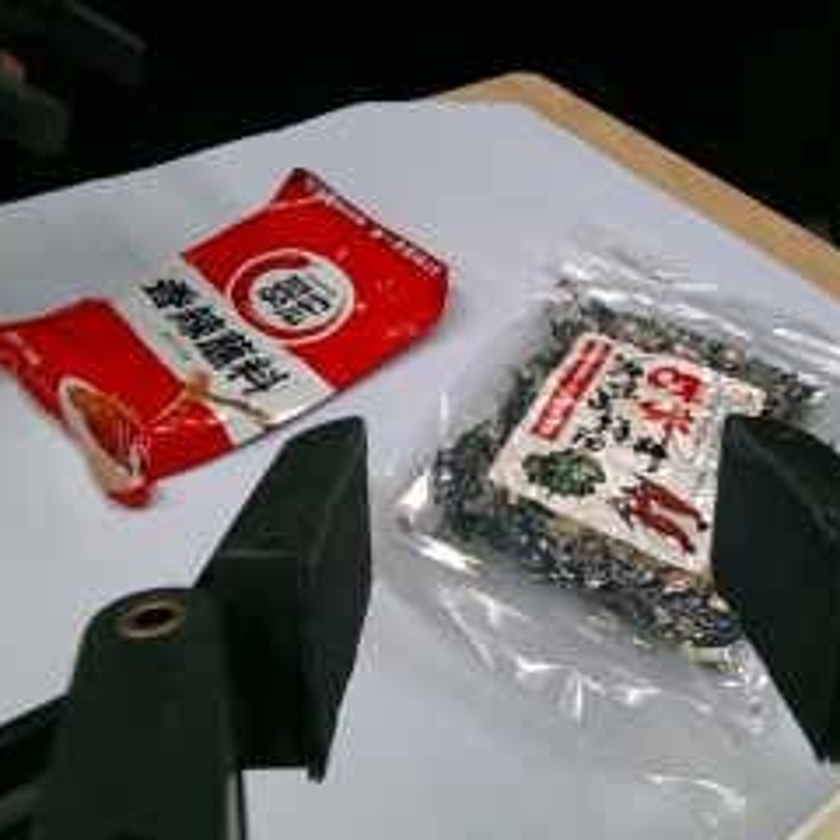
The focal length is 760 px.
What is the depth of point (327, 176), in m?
0.53
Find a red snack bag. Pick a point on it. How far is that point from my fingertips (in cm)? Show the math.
Where the fingertips would meet: at (539, 479), depth ≈ 11.2 cm
Red snack bag: at (166, 369), depth ≈ 38.3 cm
Ahead = object depth - fingertip depth = 38.3 - 11.2 = 27.1 cm
Right of the fingertips ≈ -16.6 cm
Down from the fingertips ≈ -3.5 cm
Total distance = √(ahead² + right² + down²) = √(27.1² + (-16.6)² + (-3.5)²) = 32.0 cm
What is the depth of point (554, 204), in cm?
51.7
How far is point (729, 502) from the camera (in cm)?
9.5
